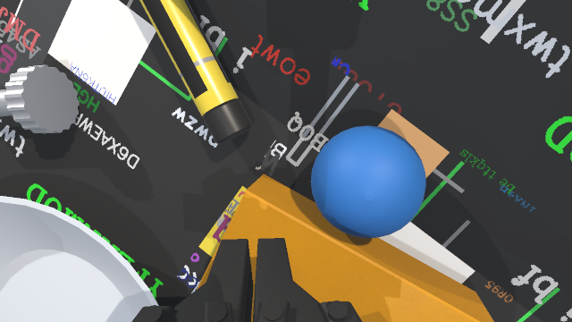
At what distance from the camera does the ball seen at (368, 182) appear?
104 millimeters

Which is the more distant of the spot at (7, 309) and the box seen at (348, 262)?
the spot at (7, 309)

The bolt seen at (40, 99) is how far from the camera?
142 millimeters

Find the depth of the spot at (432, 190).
139 millimeters

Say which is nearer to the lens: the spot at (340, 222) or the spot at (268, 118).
the spot at (340, 222)

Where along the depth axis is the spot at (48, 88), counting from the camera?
146 millimeters

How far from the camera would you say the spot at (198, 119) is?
152 millimeters

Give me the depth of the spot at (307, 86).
140 millimeters

